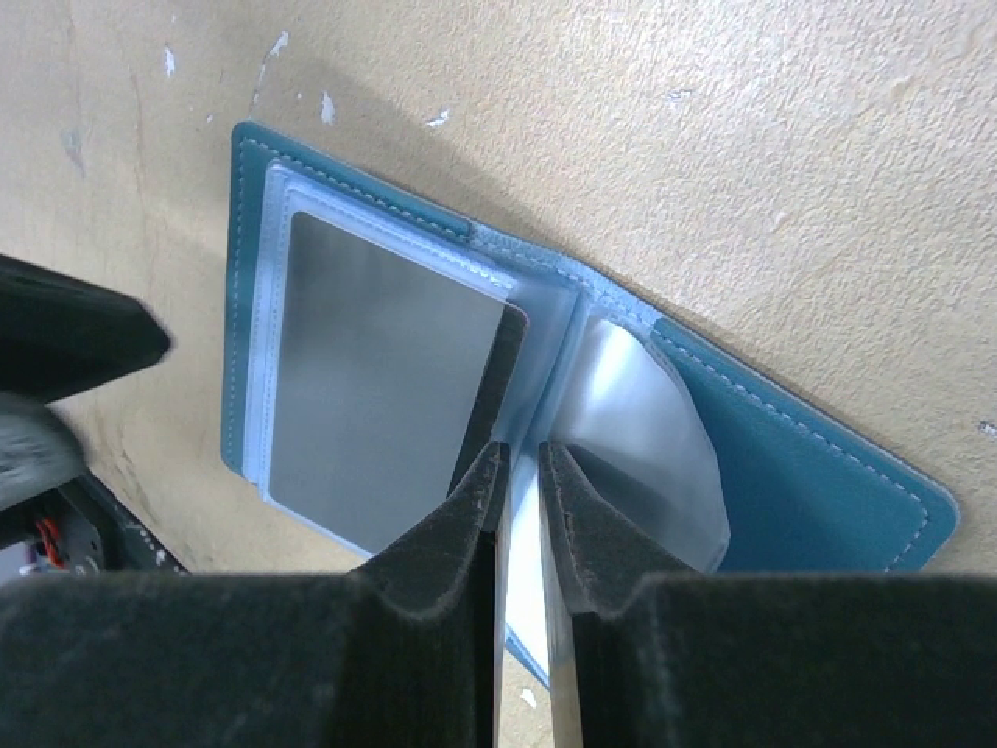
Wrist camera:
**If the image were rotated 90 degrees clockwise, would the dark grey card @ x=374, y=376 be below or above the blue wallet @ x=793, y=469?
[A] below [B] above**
[B]

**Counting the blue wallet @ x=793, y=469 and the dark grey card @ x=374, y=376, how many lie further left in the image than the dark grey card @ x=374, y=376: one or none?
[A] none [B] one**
[A]

